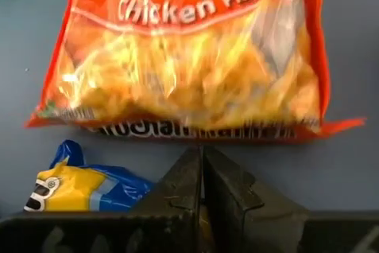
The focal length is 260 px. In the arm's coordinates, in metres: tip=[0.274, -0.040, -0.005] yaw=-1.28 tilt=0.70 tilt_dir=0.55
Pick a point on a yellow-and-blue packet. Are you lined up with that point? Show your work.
Yellow-and-blue packet: pixel (94, 189)
Going straight down, the gripper lands at: (203, 158)
Gap right in the picture ≈ -0.038 m
Gap up in the picture ≈ -0.014 m
Picture right, in the arm's axes = (cos(yaw), sin(yaw)) = (cos(-1.28), sin(-1.28)) = (0.287, -0.958)
Picture up, in the arm's axes = (-sin(yaw), cos(yaw)) = (0.958, 0.287)
Move = gap right × picture right + gap up × picture up = -0.038 × (0.287, -0.958) + (-0.014) × (0.958, 0.287) = (-0.024, 0.032) m
Goal = tip + move = (0.274, -0.040) + (-0.024, 0.032) = (0.250, -0.008) m
Length of the move = √((-0.024)² + 0.032²) = 0.040 m
Lined up (within 0.02 m)? 0.040 ≥ 0.02, so no
